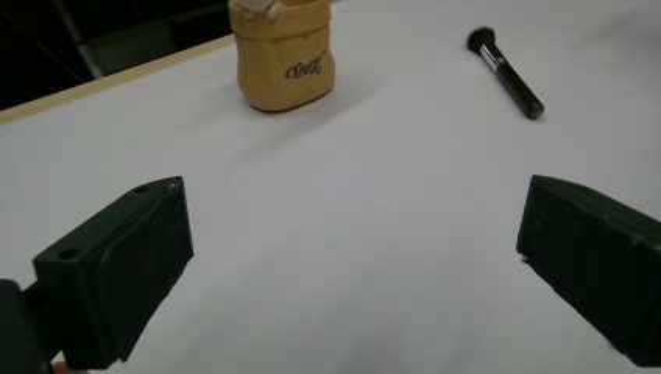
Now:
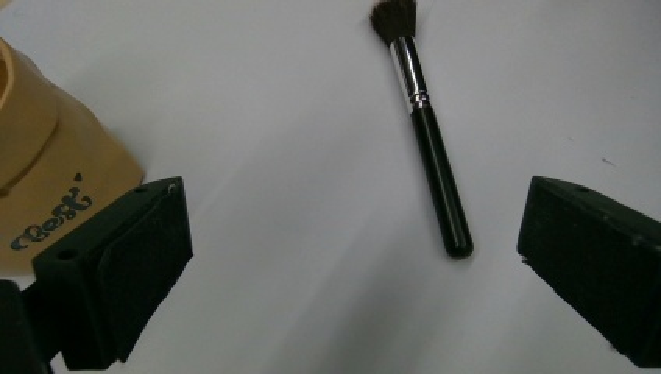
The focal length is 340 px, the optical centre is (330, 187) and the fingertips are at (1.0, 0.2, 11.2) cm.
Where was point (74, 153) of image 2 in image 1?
[325, 41]
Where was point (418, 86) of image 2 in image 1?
[499, 56]
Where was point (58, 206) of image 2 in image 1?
[311, 61]
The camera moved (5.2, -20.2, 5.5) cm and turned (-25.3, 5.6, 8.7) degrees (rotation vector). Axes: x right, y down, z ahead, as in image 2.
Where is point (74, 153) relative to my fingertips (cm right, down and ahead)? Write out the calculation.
Same point in image 1: (325, 41)
Lens distortion: small
Without the rotation = (325, 41) rotated by (25.3, -5.6, -8.7) degrees = (237, -194)
Parallax in y = -194 - 153 = -347 px
Pixels from centre = -194 - 187 = -381 px
Depth = (focal length * move down - pixels from centre * move ahead) / parallax = (340 * (-20.2) - (-381) * 5.5) / (-347) = (-6868 - (-2095.5)) / (-347) = -4772.5 / (-347) = 13.8 cm
Right of the camera ≈ -10.6 cm
Down from the camera ≈ -1.4 cm
From the fingertips = (right, down, depth) - fingertips = (-10.6, -1.4, 13.8) - (1.0, 0.2, 11.2) = (-11.6, -1.6, 2.6) cm
Would closing now pinch that exact spot? no
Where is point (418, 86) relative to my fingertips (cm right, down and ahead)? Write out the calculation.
Same point in image 1: (499, 56)
Lens distortion: small
Without the rotation = (499, 56) rotated by (25.3, -5.6, -8.7) degrees = (470, -189)
Parallax in y = -189 - 86 = -275 px
Pixels from centre = -189 - 187 = -376 px
Depth = (focal length * move down - pixels from centre * move ahead) / parallax = (340 * (-20.2) - (-376) * 5.5) / (-275) = (-6868 - (-2068)) / (-275) = -4800 / (-275) = 17.5 cm
Right of the camera = (x - centre x) * depth / focal length = (418 - 330) * 17.5 / 340 = 4.5 cm
Down from the camera = (y - centre y) * depth / focal length = (86 - 187) * 17.5 / 340 = -5.2 cm
From the fingertips = (right, down, depth) - fingertips = (4.5, -5.2, 17.5) - (1.0, 0.2, 11.2) = (3.5, -5.4, 6.3) cm
Would closing now pinch that exact spot? no
